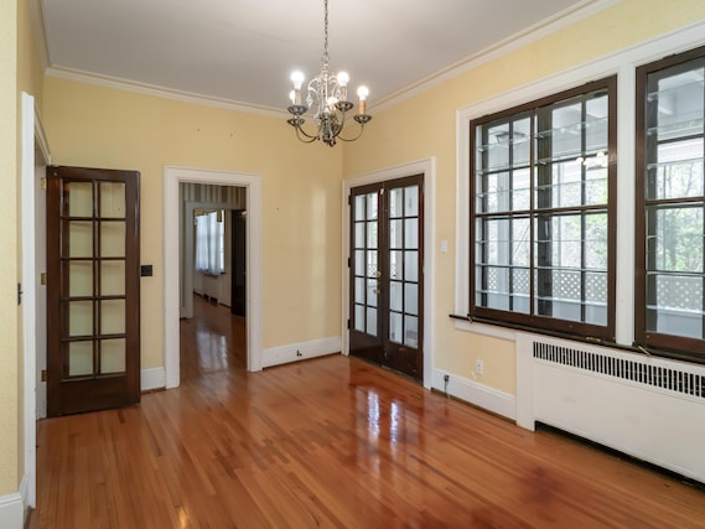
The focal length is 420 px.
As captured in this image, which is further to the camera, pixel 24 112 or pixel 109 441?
pixel 109 441

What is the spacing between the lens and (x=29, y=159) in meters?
2.27

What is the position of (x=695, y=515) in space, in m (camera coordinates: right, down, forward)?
(1.76, 1.29, 2.15)

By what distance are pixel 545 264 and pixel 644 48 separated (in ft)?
4.85

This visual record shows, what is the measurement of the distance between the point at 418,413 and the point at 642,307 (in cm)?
183

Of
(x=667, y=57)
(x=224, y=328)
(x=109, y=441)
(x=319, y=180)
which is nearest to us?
(x=667, y=57)

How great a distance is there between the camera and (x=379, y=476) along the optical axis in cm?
256

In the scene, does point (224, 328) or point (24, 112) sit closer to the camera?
point (24, 112)

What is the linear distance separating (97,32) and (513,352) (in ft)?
13.0

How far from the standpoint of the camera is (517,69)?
3266 millimetres

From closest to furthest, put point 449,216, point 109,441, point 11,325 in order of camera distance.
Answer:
point 11,325
point 109,441
point 449,216

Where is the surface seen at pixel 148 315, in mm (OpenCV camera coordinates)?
(-1981, 493, 4141)

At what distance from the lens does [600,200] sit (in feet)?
9.26

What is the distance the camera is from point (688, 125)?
7.97 feet

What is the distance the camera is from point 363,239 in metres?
5.07

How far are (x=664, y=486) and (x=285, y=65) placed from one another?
4.03 meters

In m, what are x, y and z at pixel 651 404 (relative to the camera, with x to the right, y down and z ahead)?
(1.80, 0.84, 2.53)

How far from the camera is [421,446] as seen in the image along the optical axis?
9.61ft

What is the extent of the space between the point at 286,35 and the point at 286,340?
126 inches

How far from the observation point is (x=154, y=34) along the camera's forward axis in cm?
316

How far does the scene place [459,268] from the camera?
148 inches

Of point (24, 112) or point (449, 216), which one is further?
point (449, 216)

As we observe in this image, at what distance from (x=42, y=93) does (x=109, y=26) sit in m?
1.05
